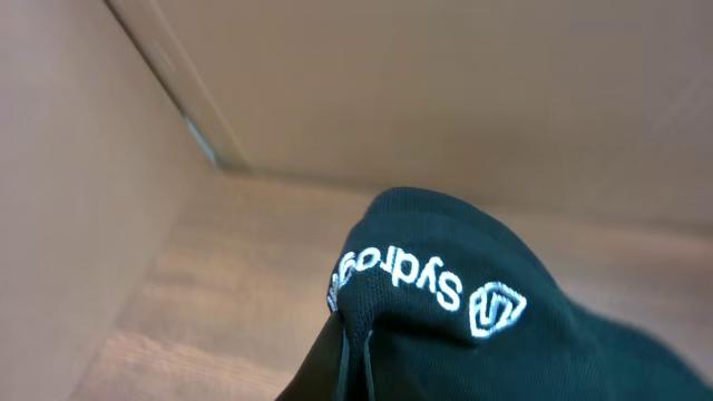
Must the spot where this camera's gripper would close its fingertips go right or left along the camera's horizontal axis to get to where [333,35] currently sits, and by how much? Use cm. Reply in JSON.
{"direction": "left", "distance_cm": 3.0}

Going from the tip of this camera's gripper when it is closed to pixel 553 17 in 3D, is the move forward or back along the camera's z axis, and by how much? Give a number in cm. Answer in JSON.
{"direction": "forward", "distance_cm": 28.3}

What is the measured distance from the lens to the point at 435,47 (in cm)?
44.4

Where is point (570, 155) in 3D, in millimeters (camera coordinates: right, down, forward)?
(322, -69, 543)

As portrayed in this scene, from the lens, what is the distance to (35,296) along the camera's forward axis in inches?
20.19

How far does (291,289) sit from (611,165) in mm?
559

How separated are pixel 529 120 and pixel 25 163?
684 mm

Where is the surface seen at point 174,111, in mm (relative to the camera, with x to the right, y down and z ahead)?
(-369, -180, 724)

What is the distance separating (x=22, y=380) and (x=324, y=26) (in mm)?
652

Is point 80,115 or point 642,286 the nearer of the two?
point 80,115

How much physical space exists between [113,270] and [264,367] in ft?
1.06

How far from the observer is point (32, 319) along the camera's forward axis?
0.52m

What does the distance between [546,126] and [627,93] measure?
0.10 m

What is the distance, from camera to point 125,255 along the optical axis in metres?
0.66

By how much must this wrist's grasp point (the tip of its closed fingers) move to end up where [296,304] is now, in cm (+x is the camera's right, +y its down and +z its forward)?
(-10.6, 14.9, 54.3)

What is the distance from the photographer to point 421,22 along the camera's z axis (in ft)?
1.38

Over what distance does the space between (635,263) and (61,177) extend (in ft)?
3.08

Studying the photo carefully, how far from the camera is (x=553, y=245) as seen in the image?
2.176 ft

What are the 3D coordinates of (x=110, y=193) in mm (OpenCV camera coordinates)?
(-419, -14, 610)

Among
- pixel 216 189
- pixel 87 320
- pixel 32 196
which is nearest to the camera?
pixel 32 196

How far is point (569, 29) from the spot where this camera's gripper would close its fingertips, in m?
0.43

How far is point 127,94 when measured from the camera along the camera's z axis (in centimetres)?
61.1

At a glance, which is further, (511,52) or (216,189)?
(216,189)

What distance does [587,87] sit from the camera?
0.44m

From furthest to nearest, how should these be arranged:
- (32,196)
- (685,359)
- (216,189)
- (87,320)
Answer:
(216,189) > (87,320) > (685,359) > (32,196)

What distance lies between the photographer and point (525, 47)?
413mm

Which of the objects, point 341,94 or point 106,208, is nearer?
point 341,94
